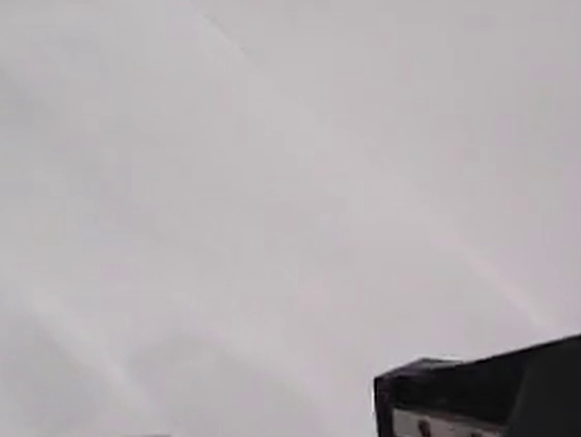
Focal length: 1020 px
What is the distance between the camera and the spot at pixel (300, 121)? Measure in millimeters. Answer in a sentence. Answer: Along the camera's viewing axis, the spot at pixel (300, 121) is 732 millimeters out.
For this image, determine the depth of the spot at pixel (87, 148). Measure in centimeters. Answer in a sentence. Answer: From the viewpoint of this photo, the spot at pixel (87, 148) is 54.1 centimeters away.
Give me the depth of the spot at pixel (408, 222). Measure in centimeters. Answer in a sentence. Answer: Measured from the camera, the spot at pixel (408, 222) is 69.3 centimeters away.
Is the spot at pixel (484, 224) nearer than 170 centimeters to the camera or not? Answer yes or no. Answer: yes
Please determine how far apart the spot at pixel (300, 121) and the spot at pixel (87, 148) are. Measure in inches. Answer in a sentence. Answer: The 3D distance between the spot at pixel (300, 121) and the spot at pixel (87, 148) comes to 8.8 inches.
